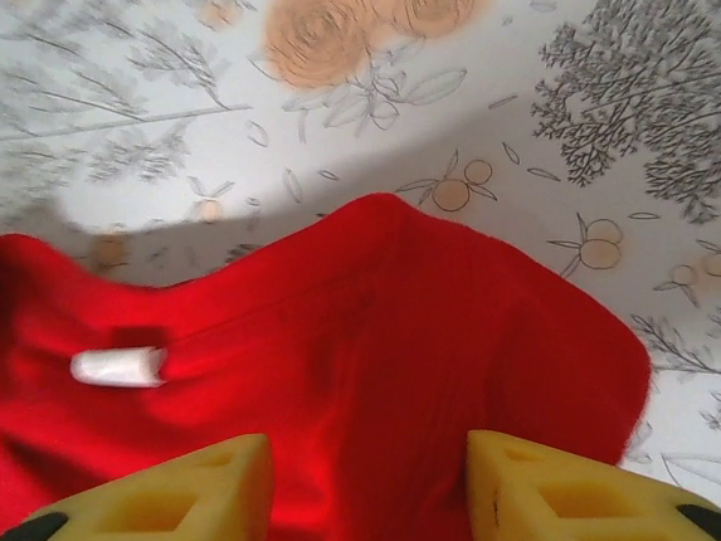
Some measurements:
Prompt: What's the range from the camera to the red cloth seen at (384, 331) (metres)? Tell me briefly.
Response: The depth is 0.11 m.

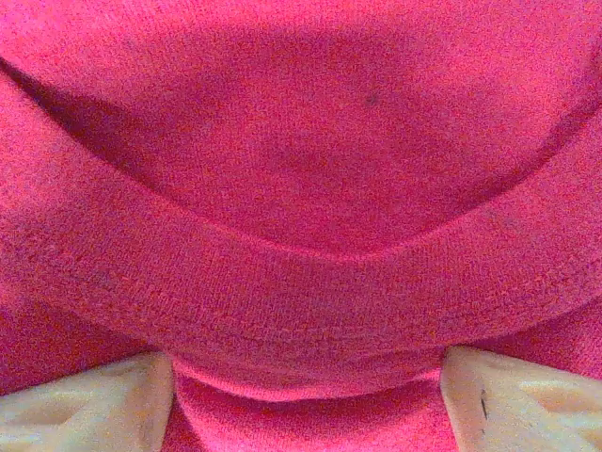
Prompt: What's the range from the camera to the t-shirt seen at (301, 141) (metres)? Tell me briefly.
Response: The depth is 0.09 m.

